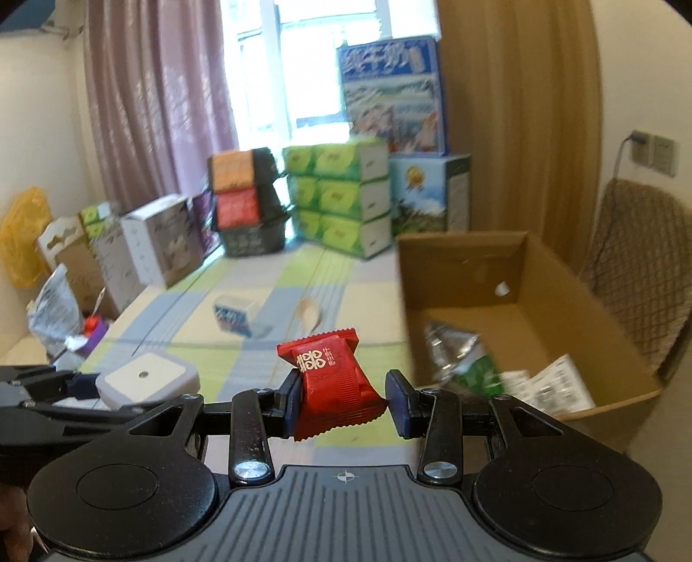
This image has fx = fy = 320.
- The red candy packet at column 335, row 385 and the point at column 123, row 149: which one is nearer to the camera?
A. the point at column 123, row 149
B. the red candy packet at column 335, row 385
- B
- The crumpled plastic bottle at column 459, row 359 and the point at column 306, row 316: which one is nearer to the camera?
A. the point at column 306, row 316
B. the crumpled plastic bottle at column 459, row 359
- B
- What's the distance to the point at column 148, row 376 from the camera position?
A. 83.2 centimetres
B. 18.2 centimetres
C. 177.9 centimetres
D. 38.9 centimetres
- B
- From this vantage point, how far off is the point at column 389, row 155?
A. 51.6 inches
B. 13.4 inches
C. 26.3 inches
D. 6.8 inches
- C
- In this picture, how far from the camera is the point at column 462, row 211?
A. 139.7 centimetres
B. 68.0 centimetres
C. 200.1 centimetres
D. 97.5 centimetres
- B
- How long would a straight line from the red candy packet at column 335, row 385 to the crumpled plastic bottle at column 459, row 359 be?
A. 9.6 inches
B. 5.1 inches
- A
